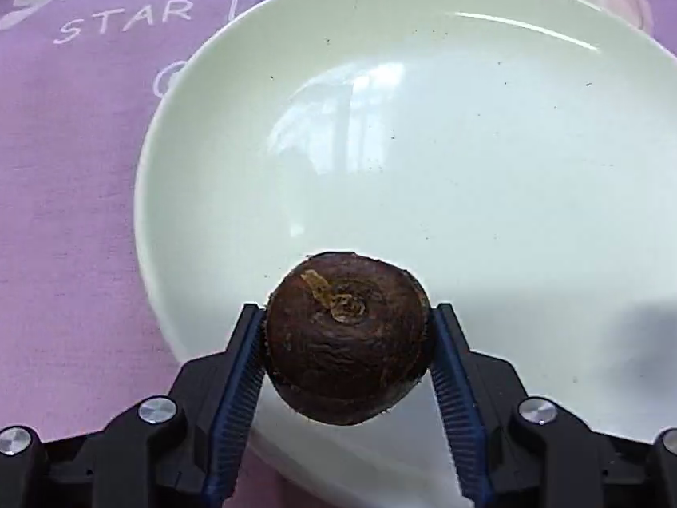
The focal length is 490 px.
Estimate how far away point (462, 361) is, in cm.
9.4
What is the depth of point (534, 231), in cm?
17.9
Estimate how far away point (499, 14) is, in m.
0.235
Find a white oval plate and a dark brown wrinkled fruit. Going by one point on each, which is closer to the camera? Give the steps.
White oval plate: pixel (512, 120), depth ≈ 21.0 cm
Dark brown wrinkled fruit: pixel (346, 326), depth ≈ 10.5 cm
Comparison: 10.5 < 21.0
Closer: dark brown wrinkled fruit
